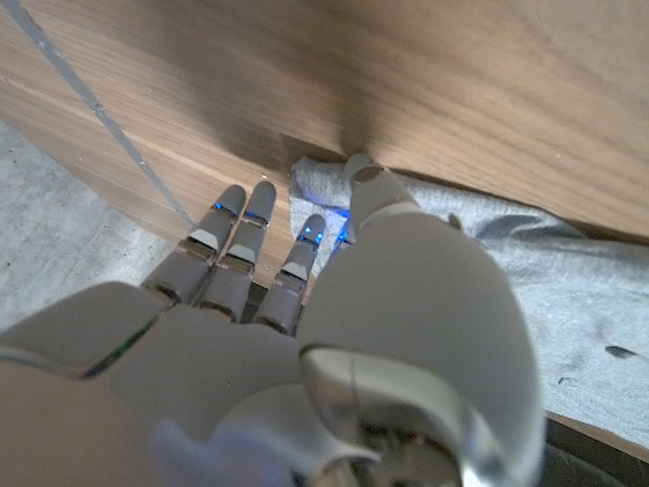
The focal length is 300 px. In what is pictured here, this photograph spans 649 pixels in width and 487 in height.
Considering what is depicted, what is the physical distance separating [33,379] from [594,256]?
188 millimetres

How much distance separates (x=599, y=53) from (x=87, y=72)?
0.232m

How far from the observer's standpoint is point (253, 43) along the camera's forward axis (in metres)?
0.114

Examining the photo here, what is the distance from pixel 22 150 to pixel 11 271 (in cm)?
16.5

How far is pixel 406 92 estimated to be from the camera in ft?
0.368

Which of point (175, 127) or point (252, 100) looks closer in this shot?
point (252, 100)

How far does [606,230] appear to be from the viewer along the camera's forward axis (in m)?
0.141

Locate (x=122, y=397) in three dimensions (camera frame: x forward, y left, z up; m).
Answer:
(0.048, 0.036, -0.025)

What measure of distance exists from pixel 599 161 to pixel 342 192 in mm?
91

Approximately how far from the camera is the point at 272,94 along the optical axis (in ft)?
0.437

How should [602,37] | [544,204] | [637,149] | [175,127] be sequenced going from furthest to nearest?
[175,127] > [544,204] > [637,149] > [602,37]

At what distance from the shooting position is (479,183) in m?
0.141

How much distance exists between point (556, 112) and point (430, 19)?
0.159 feet

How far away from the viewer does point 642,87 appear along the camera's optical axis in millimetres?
90

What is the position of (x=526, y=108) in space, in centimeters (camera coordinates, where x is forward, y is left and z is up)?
(10.5, -6.3, 3.9)

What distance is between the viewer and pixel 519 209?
5.60 inches

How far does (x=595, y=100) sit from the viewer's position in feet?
0.316

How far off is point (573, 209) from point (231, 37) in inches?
5.98

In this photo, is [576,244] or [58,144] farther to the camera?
[58,144]

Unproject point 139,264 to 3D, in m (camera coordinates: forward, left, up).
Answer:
(0.671, 0.444, -0.046)

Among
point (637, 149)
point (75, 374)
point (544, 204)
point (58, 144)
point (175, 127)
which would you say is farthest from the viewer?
point (58, 144)

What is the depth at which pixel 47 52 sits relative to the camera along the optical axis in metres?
0.161

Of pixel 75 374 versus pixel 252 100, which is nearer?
pixel 75 374
